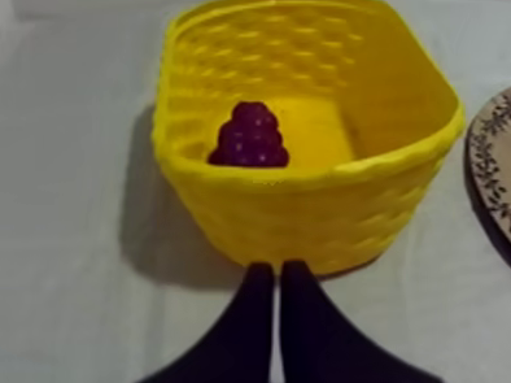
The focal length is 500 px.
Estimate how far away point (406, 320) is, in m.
0.32
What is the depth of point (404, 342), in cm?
30.4
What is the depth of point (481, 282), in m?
0.33
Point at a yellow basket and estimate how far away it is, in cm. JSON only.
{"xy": [310, 51], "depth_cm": 45.8}
